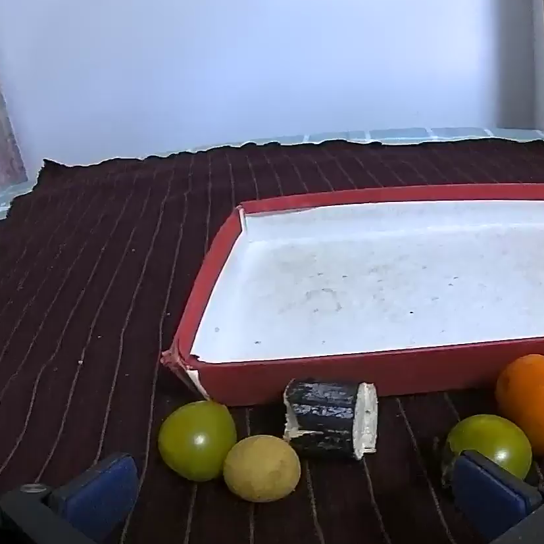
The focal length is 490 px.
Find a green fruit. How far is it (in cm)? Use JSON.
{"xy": [196, 436], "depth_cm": 19.3}
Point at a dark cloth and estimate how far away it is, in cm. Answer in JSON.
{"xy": [28, 371], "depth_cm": 28.1}
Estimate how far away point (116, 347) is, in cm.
29.1
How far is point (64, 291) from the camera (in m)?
0.365
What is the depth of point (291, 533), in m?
0.174
